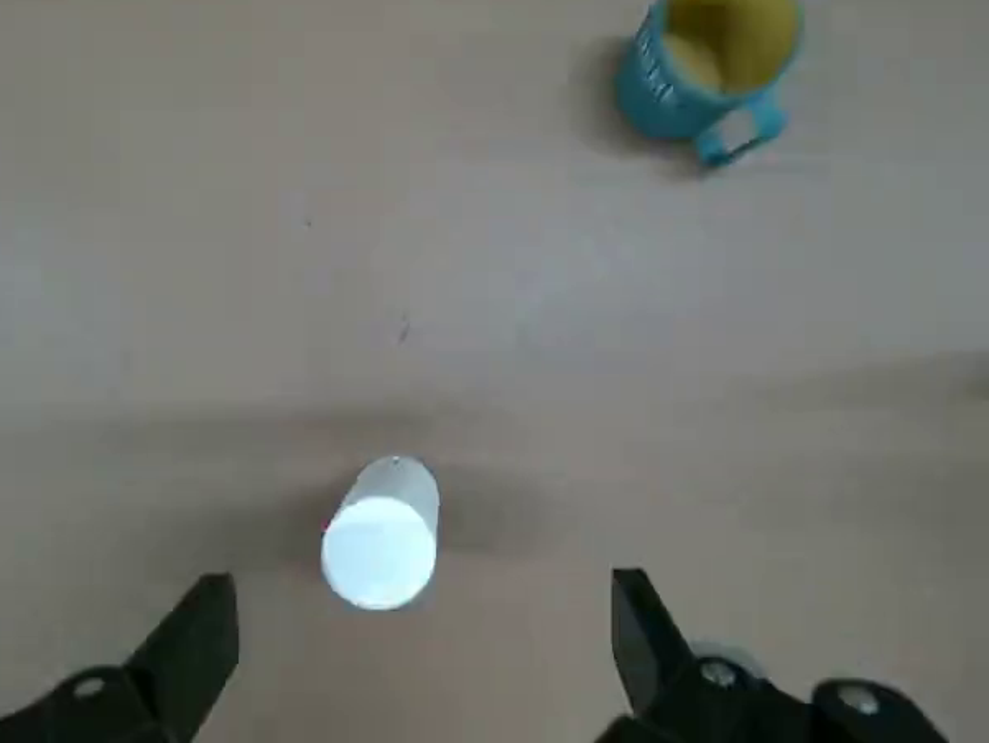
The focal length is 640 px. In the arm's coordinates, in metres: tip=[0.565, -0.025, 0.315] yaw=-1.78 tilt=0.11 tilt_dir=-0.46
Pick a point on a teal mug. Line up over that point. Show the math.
Teal mug: pixel (713, 45)
Going straight down, the gripper lands at: (442, 423)
Gap right in the picture ~ 0.180 m
Gap up in the picture ~ 0.251 m
Picture right, in the arm's axes = (cos(yaw), sin(yaw)) = (cos(-1.78), sin(-1.78)) = (-0.208, -0.978)
Picture up, in the arm's axes = (-sin(yaw), cos(yaw)) = (0.978, -0.208)
Move = gap right * picture right + gap up * picture up = 0.180 * (-0.208, -0.978) + 0.251 * (0.978, -0.208) = (0.208, -0.228) m
Target = tip + move = (0.565, -0.025) + (0.208, -0.228) = (0.773, -0.253) m
Length of the move = sqrt(0.208**2 + (-0.228)**2) = 0.309 m
Lined up before moving (within 0.02 m)? 0.309 >= 0.02, so no
